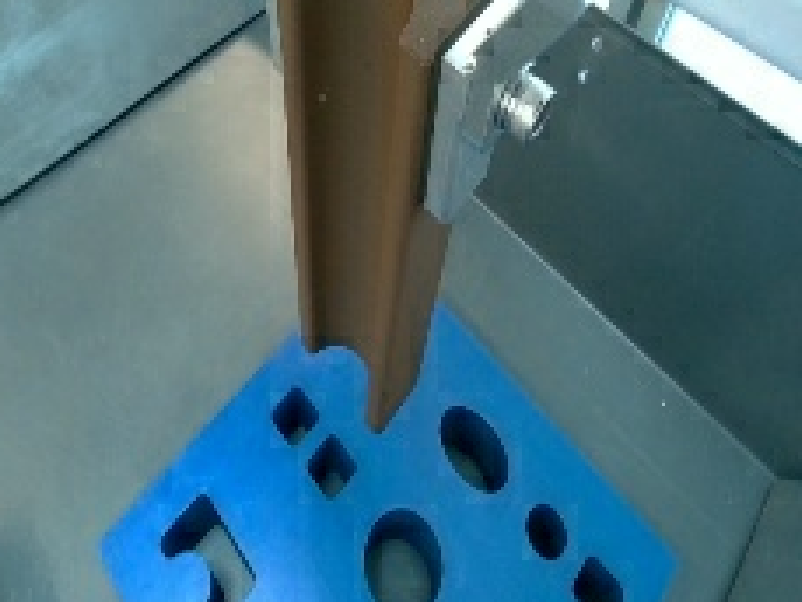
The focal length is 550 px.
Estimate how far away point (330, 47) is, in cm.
14.3
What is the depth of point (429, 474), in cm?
31.2
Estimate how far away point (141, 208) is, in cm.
46.0
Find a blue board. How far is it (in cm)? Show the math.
Pixel: (534, 561)
Endpoints: (145, 490), (614, 490)
Size in the image = 614 − 145 = 469 px
Real size ≈ 26.6 cm
Distance = focal length × real size / size in the image = 550 × 26.6 / 469 = 31.2 cm
